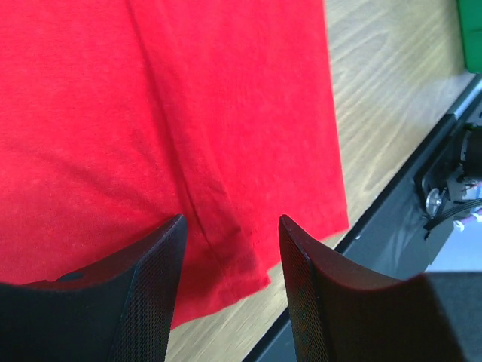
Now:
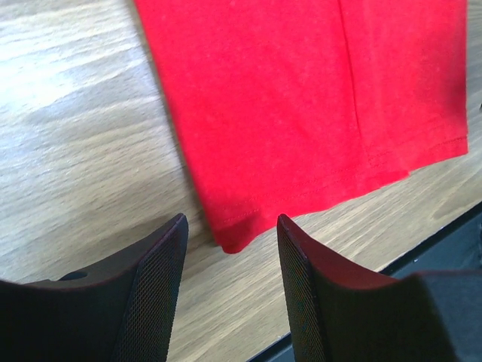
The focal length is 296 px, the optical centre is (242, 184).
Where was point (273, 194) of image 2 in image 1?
hidden
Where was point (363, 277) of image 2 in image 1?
on the gripper
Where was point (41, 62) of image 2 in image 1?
out of view
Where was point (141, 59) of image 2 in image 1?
out of view
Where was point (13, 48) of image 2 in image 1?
out of view
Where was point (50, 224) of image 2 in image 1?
out of view
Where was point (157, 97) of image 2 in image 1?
out of view
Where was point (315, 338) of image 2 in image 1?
on the gripper
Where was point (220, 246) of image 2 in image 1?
hidden
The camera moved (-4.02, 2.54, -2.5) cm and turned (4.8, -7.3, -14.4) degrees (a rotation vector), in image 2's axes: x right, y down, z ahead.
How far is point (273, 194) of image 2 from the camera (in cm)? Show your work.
In image 1: hidden, so can't triangulate
Depth ≈ 17.4 cm
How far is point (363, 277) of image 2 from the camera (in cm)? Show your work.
In image 1: it moves with the camera, so can't triangulate
Depth ≈ 7.2 cm
